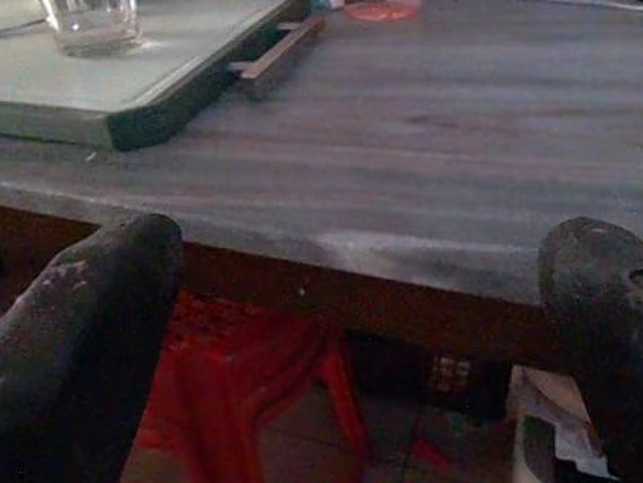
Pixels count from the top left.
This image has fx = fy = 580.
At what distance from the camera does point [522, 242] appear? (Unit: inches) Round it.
It's about 9 in away.

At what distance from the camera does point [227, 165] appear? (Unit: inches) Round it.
It's about 11 in away.

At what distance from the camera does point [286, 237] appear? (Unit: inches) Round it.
It's about 10 in away.

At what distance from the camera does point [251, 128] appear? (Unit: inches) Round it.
It's about 12 in away.

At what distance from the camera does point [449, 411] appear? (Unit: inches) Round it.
It's about 37 in away.

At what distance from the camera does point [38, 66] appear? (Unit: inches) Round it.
It's about 14 in away.

